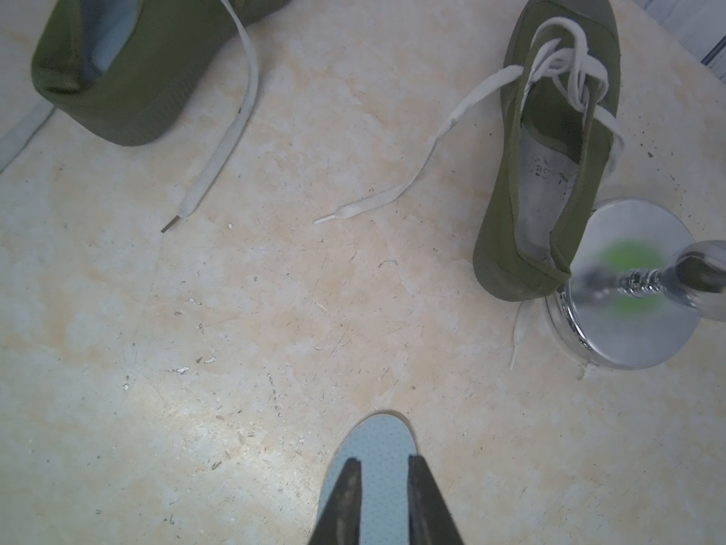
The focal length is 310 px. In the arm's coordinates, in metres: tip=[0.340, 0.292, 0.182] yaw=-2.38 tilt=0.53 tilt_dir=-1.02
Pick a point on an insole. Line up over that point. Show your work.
Insole: at (120, 21)
Where the gripper would land: (364, 361)
Offset right in the image ≈ -0.166 m
Offset up in the image ≈ 0.220 m
Image right, in the arm's axes = (cos(yaw), sin(yaw)) = (cos(-2.38), sin(-2.38)) = (-0.724, -0.690)
Image up, in the arm's axes = (-sin(yaw), cos(yaw)) = (0.690, -0.724)
Move = offset right × image right + offset up × image up = -0.166 × (-0.724, -0.690) + 0.220 × (0.690, -0.724) = (0.272, -0.045) m
Goal = tip + move = (0.340, 0.292) + (0.272, -0.045) = (0.612, 0.247) m
Length of the move = √(0.272² + (-0.045)²) = 0.276 m
Lined up to begin with (within 0.02 m)? 0.276 ≥ 0.02, so no
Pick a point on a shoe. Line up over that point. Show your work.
Shoe: at (559, 103)
Where the gripper would land: (364, 361)
Offset right in the image ≈ 0.146 m
Offset up in the image ≈ 0.191 m
Image right, in the arm's axes = (cos(yaw), sin(yaw)) = (cos(-2.38), sin(-2.38)) = (-0.724, -0.690)
Image up, in the arm's axes = (-sin(yaw), cos(yaw)) = (0.690, -0.724)
Move = offset right × image right + offset up × image up = 0.146 × (-0.724, -0.690) + 0.191 × (0.690, -0.724) = (0.026, -0.239) m
Goal = tip + move = (0.340, 0.292) + (0.026, -0.239) = (0.366, 0.053) m
Length of the move = √(0.026² + (-0.239)²) = 0.240 m
Lined up to begin with (within 0.02 m)? 0.240 ≥ 0.02, so no
